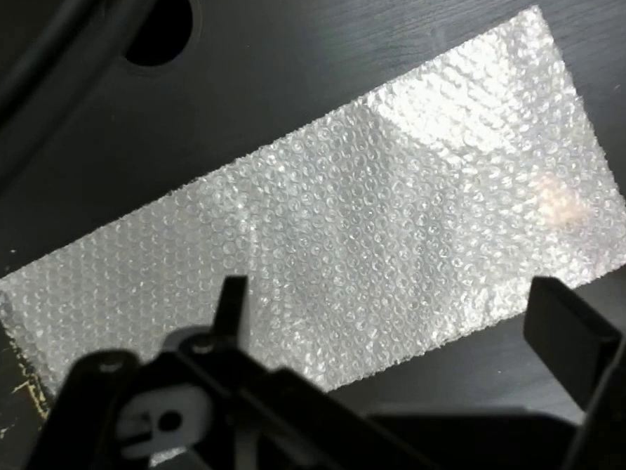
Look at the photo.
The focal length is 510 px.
### Does this frame include the bubble wrap? (Y/N)
Y.

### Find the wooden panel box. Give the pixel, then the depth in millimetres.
Wooden panel box not found.

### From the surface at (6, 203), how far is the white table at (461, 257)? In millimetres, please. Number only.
No white table in this image.

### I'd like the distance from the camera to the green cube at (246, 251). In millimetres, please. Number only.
Not in frame.

